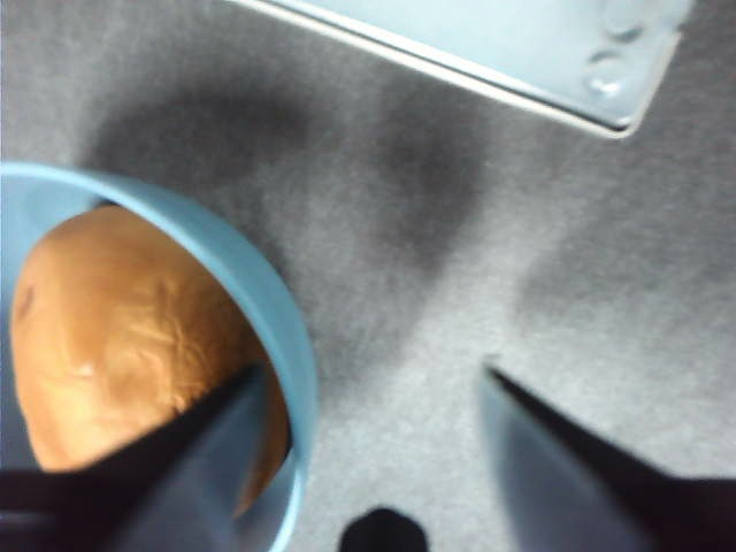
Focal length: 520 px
Up or down from the gripper's aim in the wrist cam: how far to the blue bowl at (39, 196) (cm)? Round it. Just the number. Positive means down. -> -4
gripper has to go left to reach the blue bowl at (39, 196)? (Y/N) -> Y.
